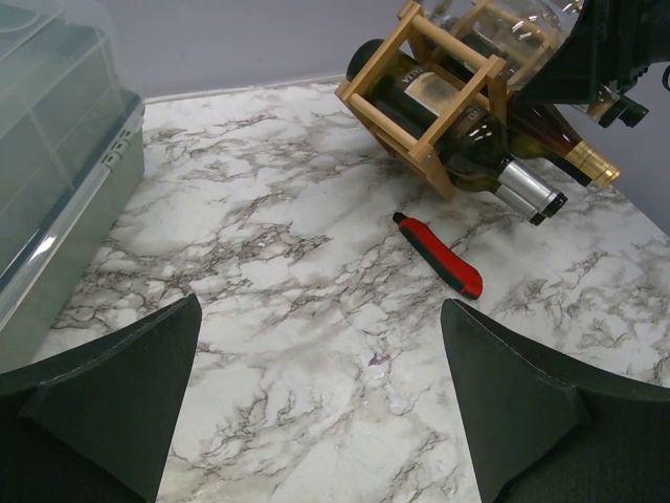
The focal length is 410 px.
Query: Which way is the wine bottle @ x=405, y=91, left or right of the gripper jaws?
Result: Right
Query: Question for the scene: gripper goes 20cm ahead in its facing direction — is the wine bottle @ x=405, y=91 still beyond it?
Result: Yes
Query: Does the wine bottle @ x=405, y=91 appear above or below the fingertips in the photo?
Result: Above
